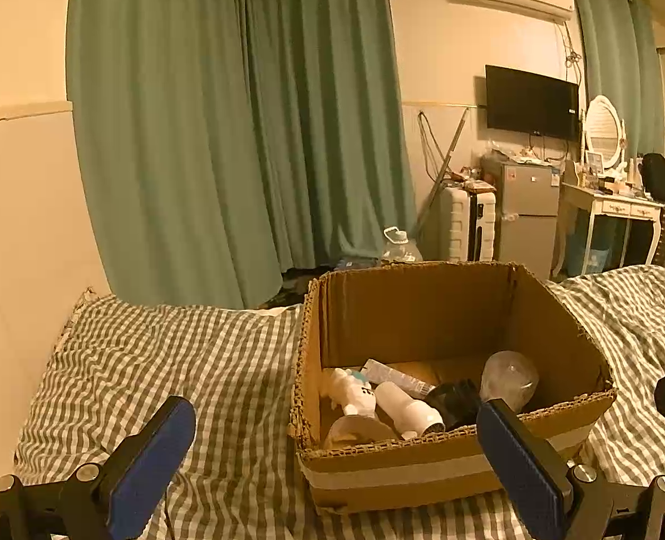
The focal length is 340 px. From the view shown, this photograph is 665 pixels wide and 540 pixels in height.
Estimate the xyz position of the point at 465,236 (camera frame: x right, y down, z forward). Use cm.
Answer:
(80.2, -21.4, 195.9)

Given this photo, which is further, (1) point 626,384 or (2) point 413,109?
(2) point 413,109

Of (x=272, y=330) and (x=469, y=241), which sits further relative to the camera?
(x=469, y=241)

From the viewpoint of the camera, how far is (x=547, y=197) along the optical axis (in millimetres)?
1803

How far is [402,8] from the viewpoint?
1.756 m

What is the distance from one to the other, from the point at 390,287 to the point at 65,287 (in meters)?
0.704

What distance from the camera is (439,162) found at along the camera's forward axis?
2147 millimetres

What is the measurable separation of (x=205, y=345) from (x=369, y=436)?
1.054ft

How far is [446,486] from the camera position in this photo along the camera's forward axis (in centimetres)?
21.9

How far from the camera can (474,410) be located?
31.1cm

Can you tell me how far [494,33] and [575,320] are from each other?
2.398 meters

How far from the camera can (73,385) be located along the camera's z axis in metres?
0.394

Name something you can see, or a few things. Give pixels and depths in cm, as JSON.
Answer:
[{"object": "open brown cardboard box", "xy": [437, 470], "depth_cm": 20.4}, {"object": "green-and-white checked bedspread", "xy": [248, 528], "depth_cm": 24.1}]

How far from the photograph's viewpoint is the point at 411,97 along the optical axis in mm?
2004

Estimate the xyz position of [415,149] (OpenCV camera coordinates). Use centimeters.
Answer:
(54.6, -80.9, 213.1)

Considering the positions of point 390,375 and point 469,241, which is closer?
point 390,375

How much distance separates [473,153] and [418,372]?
6.797 ft

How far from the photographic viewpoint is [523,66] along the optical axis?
1.780 metres
